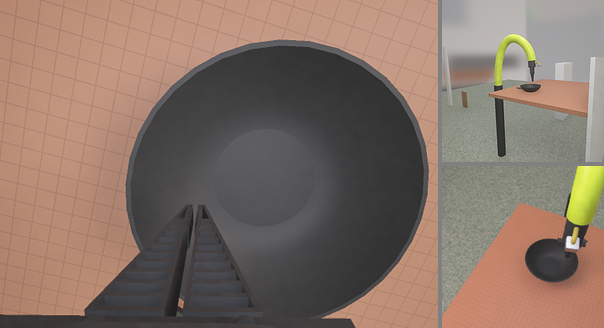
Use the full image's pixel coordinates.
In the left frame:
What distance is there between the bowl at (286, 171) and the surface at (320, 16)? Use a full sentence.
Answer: The bowl at (286, 171) and the surface at (320, 16) sit about 11.1 cm from each other.
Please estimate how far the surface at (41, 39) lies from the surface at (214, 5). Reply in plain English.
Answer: Straight-line distance, the surface at (41, 39) to the surface at (214, 5): 12.1 cm.
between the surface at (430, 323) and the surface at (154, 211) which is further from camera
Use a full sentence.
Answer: Of the pair the surface at (430, 323) and the surface at (154, 211), the one farther out is the surface at (430, 323).
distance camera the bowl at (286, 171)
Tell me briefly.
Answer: The depth of the bowl at (286, 171) is 21.5 cm.
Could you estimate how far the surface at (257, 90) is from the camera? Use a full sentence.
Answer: From where the picture was taken, the surface at (257, 90) is about 18.6 cm away.
